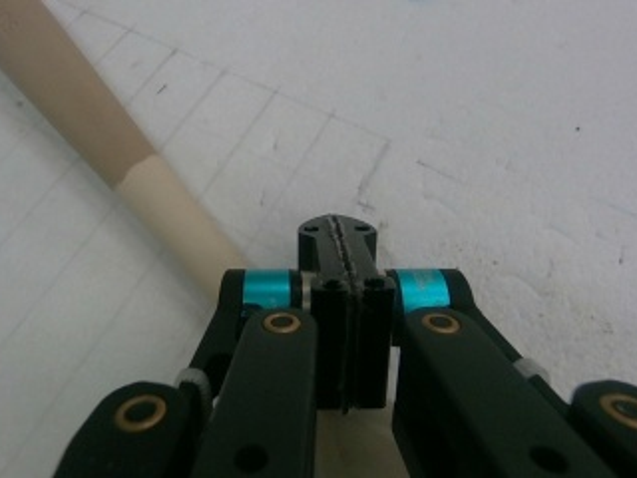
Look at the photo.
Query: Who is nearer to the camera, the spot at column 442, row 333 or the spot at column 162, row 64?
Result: the spot at column 442, row 333
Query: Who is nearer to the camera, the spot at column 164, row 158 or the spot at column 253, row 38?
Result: the spot at column 164, row 158
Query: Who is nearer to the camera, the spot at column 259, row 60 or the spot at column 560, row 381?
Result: the spot at column 560, row 381
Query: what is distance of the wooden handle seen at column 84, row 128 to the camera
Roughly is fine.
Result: 12 cm
